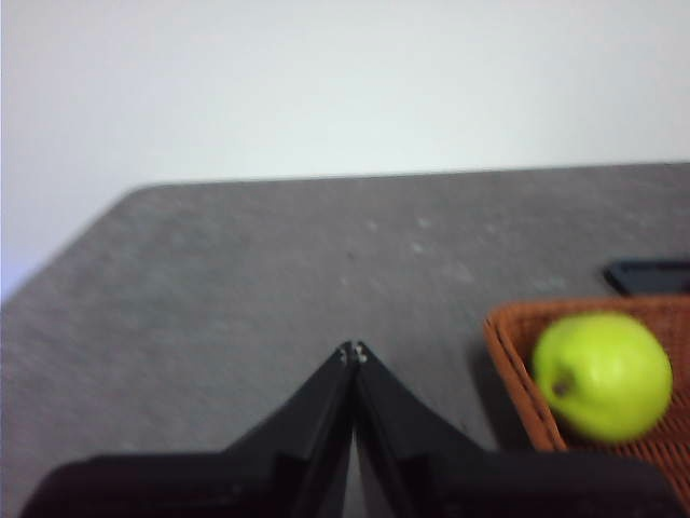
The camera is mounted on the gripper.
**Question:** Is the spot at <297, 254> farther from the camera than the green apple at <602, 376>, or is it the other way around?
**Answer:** spot at <297, 254>

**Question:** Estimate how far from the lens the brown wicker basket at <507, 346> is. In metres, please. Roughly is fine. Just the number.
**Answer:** 0.30

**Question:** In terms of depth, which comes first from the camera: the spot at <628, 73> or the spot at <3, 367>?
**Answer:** spot at <3, 367>

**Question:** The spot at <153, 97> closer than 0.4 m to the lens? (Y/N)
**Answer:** N.

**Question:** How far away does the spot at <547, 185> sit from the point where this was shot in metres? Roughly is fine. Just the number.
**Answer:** 0.73

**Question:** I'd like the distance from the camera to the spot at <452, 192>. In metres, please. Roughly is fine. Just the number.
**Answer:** 0.72

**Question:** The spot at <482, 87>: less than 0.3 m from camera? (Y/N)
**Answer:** N.

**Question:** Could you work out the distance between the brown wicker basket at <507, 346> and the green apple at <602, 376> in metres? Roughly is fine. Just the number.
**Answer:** 0.05

